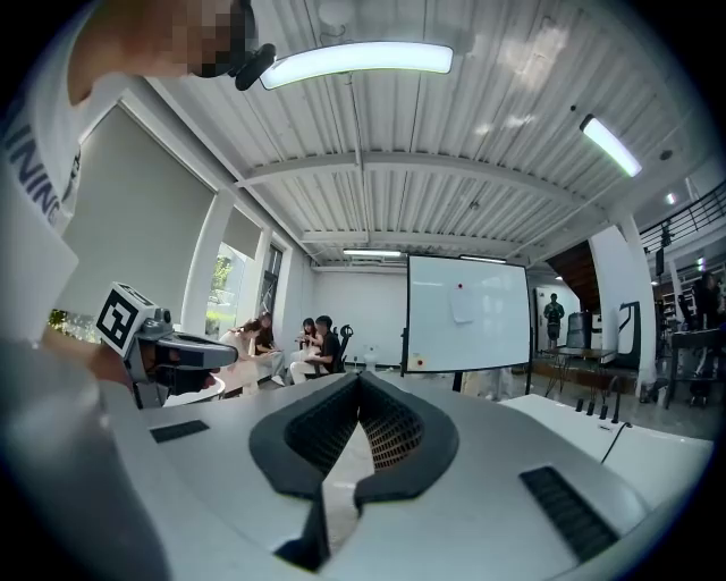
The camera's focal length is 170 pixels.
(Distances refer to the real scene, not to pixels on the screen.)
The spot at pixel (455, 278) to the spot at pixel (272, 306), how far? No need to be exact. about 3.2 m
Check whether the distance from the camera to the spot at pixel (272, 306) is below 8 m. yes
closest to cam between the spot at pixel (412, 221) and the spot at pixel (457, 361)? the spot at pixel (457, 361)
